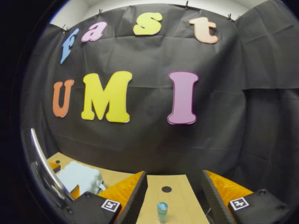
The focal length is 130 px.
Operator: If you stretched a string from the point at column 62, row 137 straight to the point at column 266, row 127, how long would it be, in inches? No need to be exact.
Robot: Approximately 56 in
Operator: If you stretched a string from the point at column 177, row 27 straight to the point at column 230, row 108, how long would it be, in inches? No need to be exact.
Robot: Approximately 30 in
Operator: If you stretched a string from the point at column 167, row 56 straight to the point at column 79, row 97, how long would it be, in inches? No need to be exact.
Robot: Approximately 26 in
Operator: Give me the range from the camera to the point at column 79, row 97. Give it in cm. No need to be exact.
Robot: Approximately 85 cm
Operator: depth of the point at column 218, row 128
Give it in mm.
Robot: Approximately 771 mm
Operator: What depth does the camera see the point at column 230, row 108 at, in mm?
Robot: Approximately 768 mm
